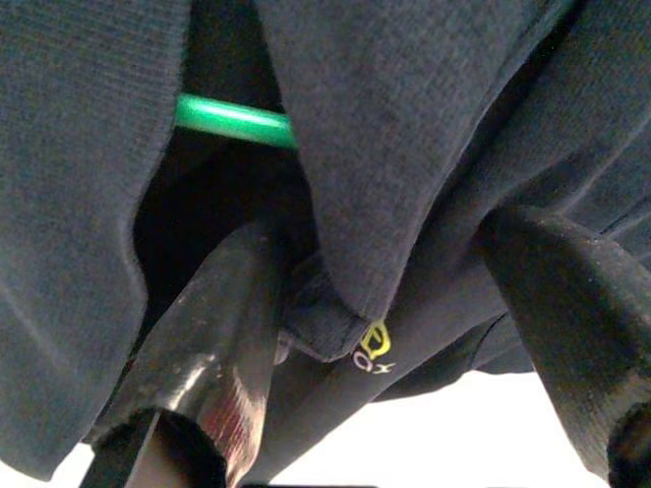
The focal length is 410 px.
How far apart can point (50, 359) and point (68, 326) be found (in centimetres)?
1.6

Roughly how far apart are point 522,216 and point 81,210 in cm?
8.7

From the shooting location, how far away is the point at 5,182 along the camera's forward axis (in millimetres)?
76

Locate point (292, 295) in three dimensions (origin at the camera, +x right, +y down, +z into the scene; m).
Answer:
(-0.008, 0.013, 0.097)

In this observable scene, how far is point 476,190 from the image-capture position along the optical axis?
0.090 metres

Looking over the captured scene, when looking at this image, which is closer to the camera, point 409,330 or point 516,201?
point 516,201

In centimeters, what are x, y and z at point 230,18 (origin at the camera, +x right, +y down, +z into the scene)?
(-1.6, -3.8, 7.0)

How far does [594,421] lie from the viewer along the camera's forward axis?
2.47 inches

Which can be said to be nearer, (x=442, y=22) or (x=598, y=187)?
(x=442, y=22)

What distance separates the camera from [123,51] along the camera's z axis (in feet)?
0.203

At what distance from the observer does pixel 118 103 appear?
6.5 centimetres

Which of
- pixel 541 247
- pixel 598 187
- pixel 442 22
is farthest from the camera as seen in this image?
pixel 598 187

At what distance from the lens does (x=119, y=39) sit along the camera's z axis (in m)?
0.061

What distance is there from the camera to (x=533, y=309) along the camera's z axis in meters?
0.079

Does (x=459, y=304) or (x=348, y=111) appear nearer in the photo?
(x=348, y=111)

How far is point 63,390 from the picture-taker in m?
0.102

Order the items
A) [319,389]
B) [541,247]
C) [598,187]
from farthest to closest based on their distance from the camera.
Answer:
[319,389] → [598,187] → [541,247]

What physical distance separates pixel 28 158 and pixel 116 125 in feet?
0.069

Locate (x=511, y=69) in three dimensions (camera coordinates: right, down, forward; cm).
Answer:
(2.8, -2.6, 6.3)

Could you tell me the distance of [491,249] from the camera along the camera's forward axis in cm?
9.4

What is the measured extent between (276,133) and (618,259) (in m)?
0.061

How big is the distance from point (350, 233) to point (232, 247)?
22 mm

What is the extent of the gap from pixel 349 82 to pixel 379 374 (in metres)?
0.097
